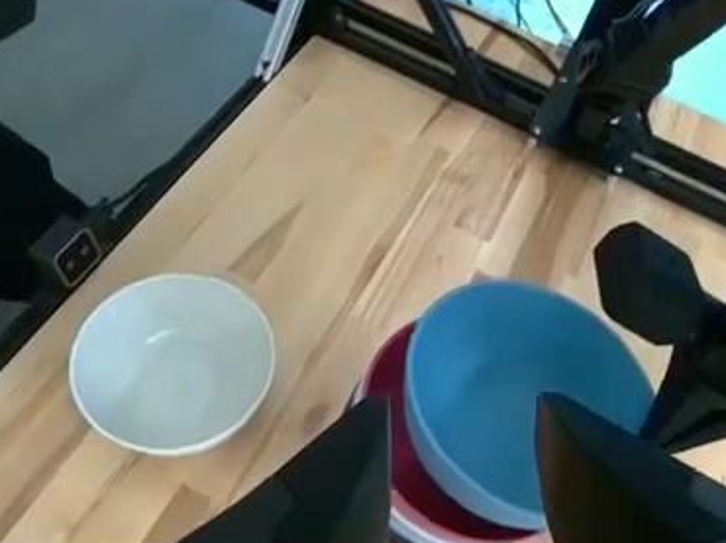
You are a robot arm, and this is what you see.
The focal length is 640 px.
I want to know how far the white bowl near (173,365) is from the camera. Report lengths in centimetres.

52.6 cm

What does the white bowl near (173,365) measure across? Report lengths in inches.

5.9 in

